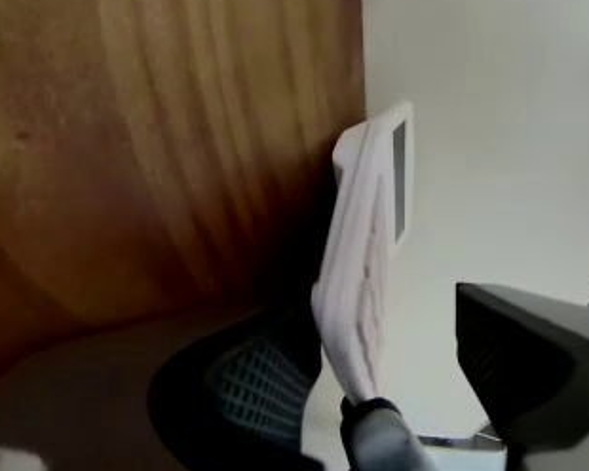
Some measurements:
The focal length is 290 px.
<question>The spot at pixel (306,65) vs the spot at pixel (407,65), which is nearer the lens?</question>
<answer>the spot at pixel (306,65)</answer>
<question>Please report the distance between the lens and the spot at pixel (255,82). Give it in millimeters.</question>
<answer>86 mm</answer>
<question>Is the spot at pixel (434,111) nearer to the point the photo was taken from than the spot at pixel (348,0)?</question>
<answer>no</answer>
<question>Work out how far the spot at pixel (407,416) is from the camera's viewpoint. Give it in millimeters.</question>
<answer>688 mm</answer>
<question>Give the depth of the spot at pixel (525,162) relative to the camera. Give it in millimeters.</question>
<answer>156 mm</answer>
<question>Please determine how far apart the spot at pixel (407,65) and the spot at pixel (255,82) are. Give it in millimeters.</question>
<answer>120 mm</answer>
